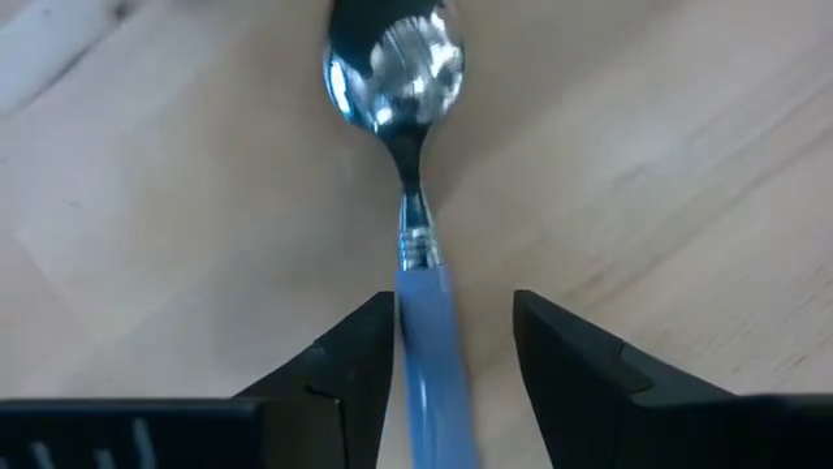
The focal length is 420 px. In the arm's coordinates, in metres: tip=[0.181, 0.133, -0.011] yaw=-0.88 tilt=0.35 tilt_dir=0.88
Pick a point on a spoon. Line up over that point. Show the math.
Spoon: pixel (395, 47)
Where the gripper would land: (458, 311)
Offset right in the image: about -0.015 m
Offset up in the image: about 0.065 m
Image right, in the arm's axes = (cos(yaw), sin(yaw)) = (cos(-0.88), sin(-0.88)) = (0.637, -0.771)
Image up, in the arm's axes = (-sin(yaw), cos(yaw)) = (0.771, 0.637)
Move = offset right * image right + offset up * image up = -0.015 * (0.637, -0.771) + 0.065 * (0.771, 0.637) = (0.041, 0.053) m
Target = tip + move = (0.181, 0.133) + (0.041, 0.053) = (0.222, 0.186) m
Length of the move = sqrt(0.041^2 + 0.053^2) = 0.067 m
Lined up before the move (within 0.02 m)? 0.067 >= 0.02, so no
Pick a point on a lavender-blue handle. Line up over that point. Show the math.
Lavender-blue handle: pixel (444, 447)
Where the gripper would land: (458, 311)
Offset right in the image: about -0.004 m
Offset up in the image: about -0.036 m
Image right, in the arm's axes = (cos(yaw), sin(yaw)) = (cos(-0.88), sin(-0.88)) = (0.637, -0.771)
Image up, in the arm's axes = (-sin(yaw), cos(yaw)) = (0.771, 0.637)
Move = offset right * image right + offset up * image up = -0.004 * (0.637, -0.771) + (-0.036) * (0.771, 0.637) = (-0.030, -0.020) m
Target = tip + move = (0.181, 0.133) + (-0.030, -0.020) = (0.151, 0.113) m
Length of the move = sqrt((-0.030)^2 + (-0.020)^2) = 0.036 m
Lined up before the move (within 0.02 m)? 0.036 >= 0.02, so no
